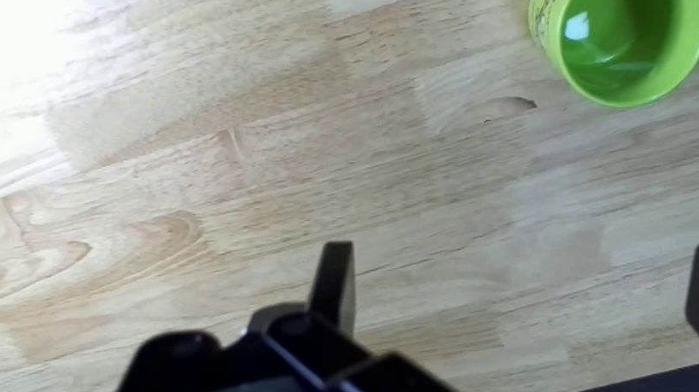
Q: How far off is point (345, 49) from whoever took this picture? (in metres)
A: About 0.449 metres.
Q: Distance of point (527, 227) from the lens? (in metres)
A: About 0.492 metres.
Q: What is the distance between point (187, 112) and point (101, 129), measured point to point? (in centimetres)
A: About 6.8 centimetres.
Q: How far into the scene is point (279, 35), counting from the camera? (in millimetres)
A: About 450 millimetres.
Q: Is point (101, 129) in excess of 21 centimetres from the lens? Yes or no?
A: Yes.
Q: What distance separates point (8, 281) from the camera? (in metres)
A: About 0.555 metres.
